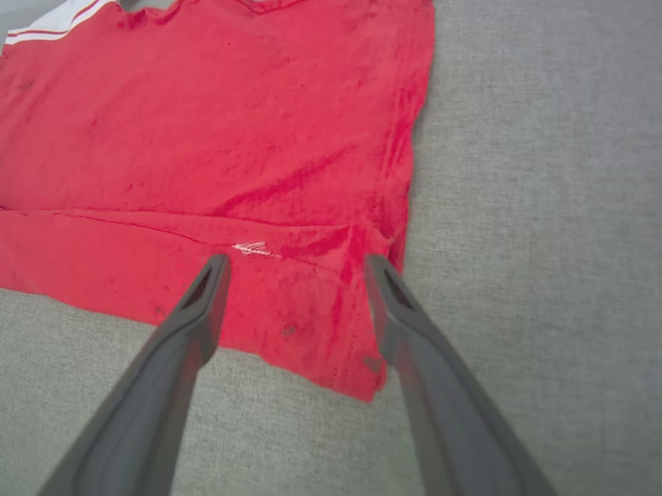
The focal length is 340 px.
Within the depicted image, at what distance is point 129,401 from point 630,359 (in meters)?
0.181

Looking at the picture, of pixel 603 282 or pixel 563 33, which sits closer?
pixel 603 282

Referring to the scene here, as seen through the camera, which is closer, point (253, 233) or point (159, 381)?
point (159, 381)

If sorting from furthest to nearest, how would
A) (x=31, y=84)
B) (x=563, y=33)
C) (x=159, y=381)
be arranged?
(x=31, y=84)
(x=563, y=33)
(x=159, y=381)

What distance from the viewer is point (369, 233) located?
163 mm

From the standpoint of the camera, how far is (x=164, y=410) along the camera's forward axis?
0.195ft

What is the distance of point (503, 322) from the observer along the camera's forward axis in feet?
0.511

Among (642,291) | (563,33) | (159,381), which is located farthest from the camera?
(563,33)

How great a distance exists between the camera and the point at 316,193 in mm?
183

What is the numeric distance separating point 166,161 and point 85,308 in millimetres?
104

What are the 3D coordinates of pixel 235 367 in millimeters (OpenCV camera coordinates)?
(-48, 60, 167)

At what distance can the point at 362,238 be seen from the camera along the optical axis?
0.163 m

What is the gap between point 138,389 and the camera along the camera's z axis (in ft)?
0.198

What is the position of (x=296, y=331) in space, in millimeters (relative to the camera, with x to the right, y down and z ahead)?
(-16, 38, 153)

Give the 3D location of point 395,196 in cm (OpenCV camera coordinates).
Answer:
(3.1, -2.5, 16.9)

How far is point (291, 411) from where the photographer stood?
158 millimetres

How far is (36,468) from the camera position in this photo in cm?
17.2

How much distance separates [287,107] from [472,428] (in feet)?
0.651

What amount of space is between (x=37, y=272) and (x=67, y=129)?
126 millimetres

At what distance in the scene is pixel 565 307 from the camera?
15.4cm

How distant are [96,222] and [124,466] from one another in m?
0.184

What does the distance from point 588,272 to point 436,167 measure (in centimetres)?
8.2

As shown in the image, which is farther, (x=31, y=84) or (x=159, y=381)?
(x=31, y=84)
